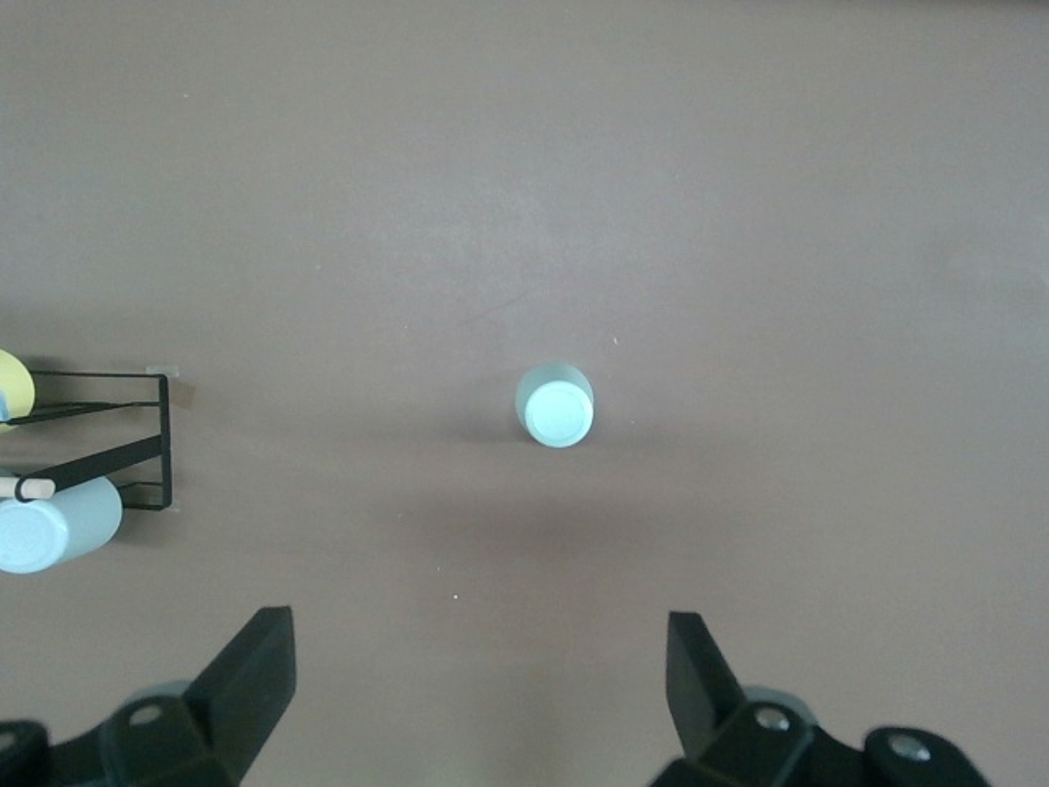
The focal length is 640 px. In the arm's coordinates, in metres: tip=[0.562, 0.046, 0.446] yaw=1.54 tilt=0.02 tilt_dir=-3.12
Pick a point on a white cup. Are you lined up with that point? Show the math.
White cup: pixel (45, 533)
Where the gripper would land: (513, 414)
Error right in the image ≈ -0.337 m
Error up in the image ≈ -0.061 m
Image right, in the arm's axes = (cos(yaw), sin(yaw)) = (cos(1.54), sin(1.54)) = (0.031, 1.000)
Image up, in the arm's axes = (-sin(yaw), cos(yaw)) = (-1.000, 0.031)
Move = error right · image right + error up · image up = -0.337 · (0.031, 1.000) + (-0.061) · (-1.000, 0.031) = (0.051, -0.339) m
Target = tip + move = (0.562, 0.046) + (0.051, -0.339) = (0.613, -0.293) m
Distance to move = √(0.051² + (-0.339)²) = 0.343 m
Lined up (within 0.02 m)? 0.343 ≥ 0.02, so no
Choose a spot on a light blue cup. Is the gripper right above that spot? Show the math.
Light blue cup: pixel (554, 394)
Where the gripper would land: (513, 414)
Error right in the image ≈ 0.035 m
Error up in the image ≈ 0.027 m
Image right, in the arm's axes = (cos(yaw), sin(yaw)) = (cos(1.54), sin(1.54)) = (0.031, 1.000)
Image up, in the arm's axes = (-sin(yaw), cos(yaw)) = (-1.000, 0.031)
Move = error right · image right + error up · image up = 0.035 · (0.031, 1.000) + 0.027 · (-1.000, 0.031) = (-0.026, 0.036) m
Target = tip + move = (0.562, 0.046) + (-0.026, 0.036) = (0.536, 0.082) m
Distance to move = √((-0.026)² + 0.036²) = 0.044 m
Lined up (within 0.02 m)? 0.044 ≥ 0.02, so no
